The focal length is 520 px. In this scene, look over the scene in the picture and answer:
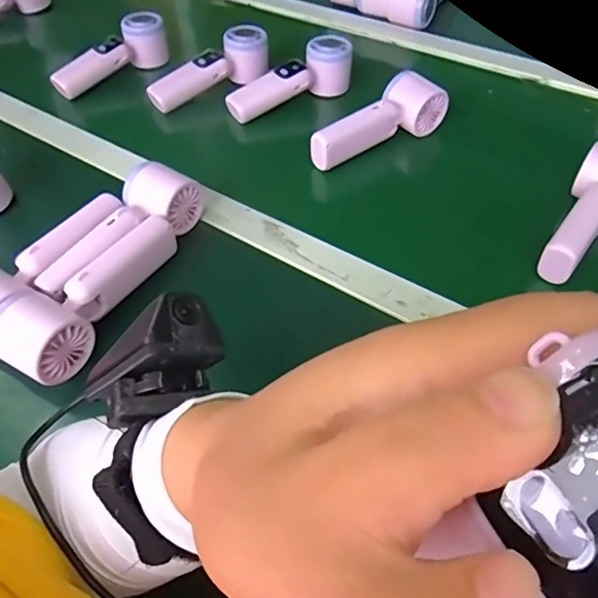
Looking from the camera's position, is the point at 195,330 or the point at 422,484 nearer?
the point at 422,484

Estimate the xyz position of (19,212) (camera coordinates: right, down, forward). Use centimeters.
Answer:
(-29.4, -9.1, 54.2)

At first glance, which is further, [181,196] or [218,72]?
[218,72]

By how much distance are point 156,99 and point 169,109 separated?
20 mm

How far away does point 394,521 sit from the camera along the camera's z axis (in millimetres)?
80

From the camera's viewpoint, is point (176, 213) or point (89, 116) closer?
point (176, 213)

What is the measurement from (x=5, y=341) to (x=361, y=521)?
0.378m

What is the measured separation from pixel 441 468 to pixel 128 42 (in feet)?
2.498

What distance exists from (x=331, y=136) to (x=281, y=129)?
0.146 metres

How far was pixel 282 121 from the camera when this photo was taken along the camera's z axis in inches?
25.58

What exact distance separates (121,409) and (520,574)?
0.150m

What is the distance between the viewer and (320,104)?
663 millimetres

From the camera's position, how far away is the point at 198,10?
968mm

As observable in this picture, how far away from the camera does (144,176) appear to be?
0.472 meters

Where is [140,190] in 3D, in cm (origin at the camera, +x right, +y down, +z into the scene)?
(-14.6, -10.0, 47.5)

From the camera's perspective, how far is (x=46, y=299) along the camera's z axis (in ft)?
1.306

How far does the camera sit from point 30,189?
546mm

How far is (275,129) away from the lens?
2.139 ft

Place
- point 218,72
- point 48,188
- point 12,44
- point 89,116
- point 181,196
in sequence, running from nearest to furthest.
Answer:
point 181,196 → point 48,188 → point 218,72 → point 89,116 → point 12,44

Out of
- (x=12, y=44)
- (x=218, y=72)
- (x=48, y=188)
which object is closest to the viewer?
(x=48, y=188)

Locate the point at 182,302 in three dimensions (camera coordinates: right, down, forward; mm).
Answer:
(-46, 2, 202)

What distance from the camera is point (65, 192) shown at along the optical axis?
56.5 cm

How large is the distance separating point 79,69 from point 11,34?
1.006ft
